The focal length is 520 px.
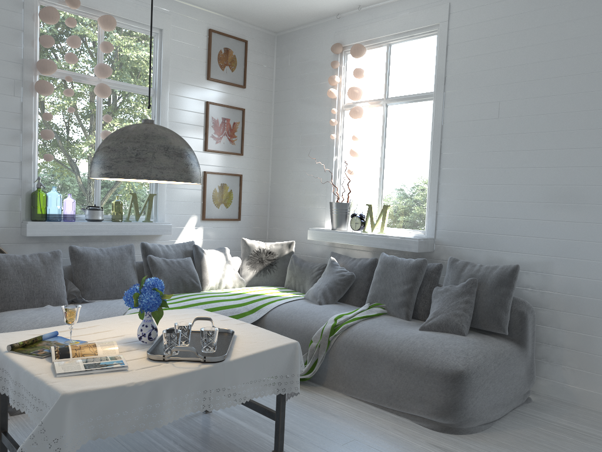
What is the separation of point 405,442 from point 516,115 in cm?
293

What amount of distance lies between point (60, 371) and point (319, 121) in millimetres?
4611

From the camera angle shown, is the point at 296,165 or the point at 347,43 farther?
the point at 296,165

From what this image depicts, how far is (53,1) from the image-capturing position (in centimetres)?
489

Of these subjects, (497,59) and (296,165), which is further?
(296,165)

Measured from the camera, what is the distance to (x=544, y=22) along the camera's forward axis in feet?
14.4

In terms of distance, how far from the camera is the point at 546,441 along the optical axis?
3.49 m

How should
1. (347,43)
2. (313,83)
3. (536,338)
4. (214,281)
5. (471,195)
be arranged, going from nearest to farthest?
(536,338)
(471,195)
(214,281)
(347,43)
(313,83)

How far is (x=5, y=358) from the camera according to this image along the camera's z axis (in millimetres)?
2495

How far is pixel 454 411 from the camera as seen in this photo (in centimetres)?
351

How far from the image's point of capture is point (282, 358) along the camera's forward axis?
9.61ft

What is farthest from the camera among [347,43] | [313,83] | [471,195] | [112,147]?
[313,83]

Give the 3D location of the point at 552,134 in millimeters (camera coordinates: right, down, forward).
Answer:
(2096, -841, 4346)

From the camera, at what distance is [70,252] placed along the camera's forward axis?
4745mm

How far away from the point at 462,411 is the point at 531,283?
1.53 meters

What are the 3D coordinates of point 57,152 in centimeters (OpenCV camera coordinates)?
(-236, -80, 506)

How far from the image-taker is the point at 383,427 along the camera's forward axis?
3579 millimetres

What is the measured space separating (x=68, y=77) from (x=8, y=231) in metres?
1.52

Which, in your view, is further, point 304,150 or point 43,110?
point 304,150

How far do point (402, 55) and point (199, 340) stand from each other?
3928mm

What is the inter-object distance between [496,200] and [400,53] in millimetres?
1932

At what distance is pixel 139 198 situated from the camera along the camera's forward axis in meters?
5.70

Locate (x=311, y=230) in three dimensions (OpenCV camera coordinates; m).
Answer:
(0.12, -0.06, 5.95)
